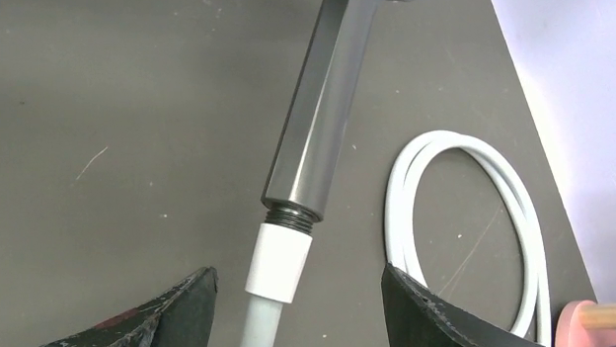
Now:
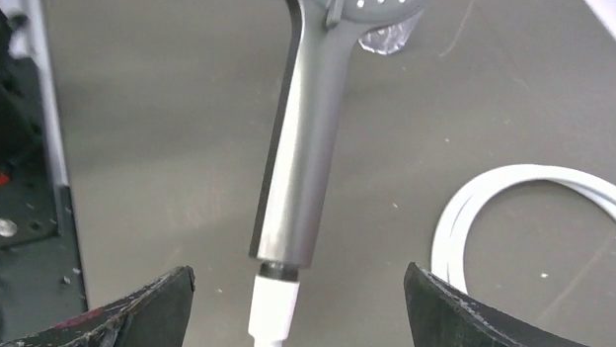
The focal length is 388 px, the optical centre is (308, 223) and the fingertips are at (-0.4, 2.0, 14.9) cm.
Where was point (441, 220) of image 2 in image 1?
[394, 173]
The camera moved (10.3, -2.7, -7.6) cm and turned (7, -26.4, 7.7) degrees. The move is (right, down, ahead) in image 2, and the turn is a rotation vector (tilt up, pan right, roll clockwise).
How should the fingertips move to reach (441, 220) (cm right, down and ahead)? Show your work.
Same point in image 1: (394, 173)
Lens distortion: small
Without the rotation = (394, 173) rotated by (-7, 26.4, -7.7) degrees = (611, 187)
Disparity in x = 611 - 441 = 170 px
Pixels from centre = 611 - 308 = 303 px
Depth = (focal length * move right - pixels from centre * move ahead) / disparity = (388 * 10.3 - 303 * (-7.6)) / 170 = (3996.4 - (-2302.8)) / 170 = 6299.2 / 170 = 37.1 cm
Right of the camera = (x - centre x) * depth / focal length = (441 - 308) * 37.1 / 388 = 12.7 cm
Down from the camera = (y - centre y) * depth / focal length = (220 - 223) * 37.1 / 388 = -0.3 cm
From the fingertips = (right, down, depth) - fingertips = (12.7, -0.3, 37.1) - (-0.4, 2.0, 14.9) = (13.1, -2.3, 22.2) cm
Is that point where the fingertips would close? no
